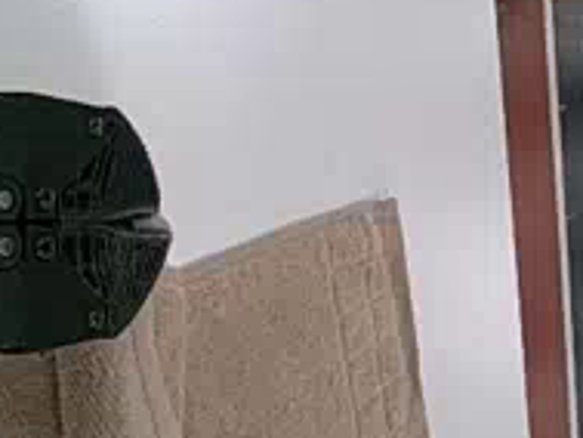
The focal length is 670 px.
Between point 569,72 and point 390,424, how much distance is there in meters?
3.051

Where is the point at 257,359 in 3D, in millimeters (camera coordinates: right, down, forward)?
(-16, 73, 354)

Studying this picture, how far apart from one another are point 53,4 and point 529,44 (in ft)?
8.964

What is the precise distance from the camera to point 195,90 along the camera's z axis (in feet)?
1.095

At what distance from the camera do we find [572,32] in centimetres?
311.7

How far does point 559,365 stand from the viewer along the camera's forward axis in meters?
2.979

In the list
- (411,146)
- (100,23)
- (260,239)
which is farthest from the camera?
(411,146)

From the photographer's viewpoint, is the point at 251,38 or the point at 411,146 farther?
the point at 411,146

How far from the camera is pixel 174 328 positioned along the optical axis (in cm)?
31.3

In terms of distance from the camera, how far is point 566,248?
304.9 cm

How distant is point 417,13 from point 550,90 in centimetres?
268.6

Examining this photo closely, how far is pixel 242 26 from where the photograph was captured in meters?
0.354

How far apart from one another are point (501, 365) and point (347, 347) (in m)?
0.225

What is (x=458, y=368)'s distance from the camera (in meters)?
0.506

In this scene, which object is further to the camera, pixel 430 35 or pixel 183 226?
pixel 430 35

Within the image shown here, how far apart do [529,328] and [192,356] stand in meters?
2.644

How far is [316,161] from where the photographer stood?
1.289 feet

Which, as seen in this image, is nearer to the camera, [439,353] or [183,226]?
[183,226]

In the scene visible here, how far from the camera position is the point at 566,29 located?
3042 mm

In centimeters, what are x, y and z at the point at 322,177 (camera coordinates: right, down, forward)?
(2.0, -2.5, 39.7)

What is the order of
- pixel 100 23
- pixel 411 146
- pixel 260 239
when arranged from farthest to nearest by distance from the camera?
1. pixel 411 146
2. pixel 260 239
3. pixel 100 23

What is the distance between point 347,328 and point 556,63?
292.7 centimetres

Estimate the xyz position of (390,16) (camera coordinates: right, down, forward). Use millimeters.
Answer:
(67, -136, 446)
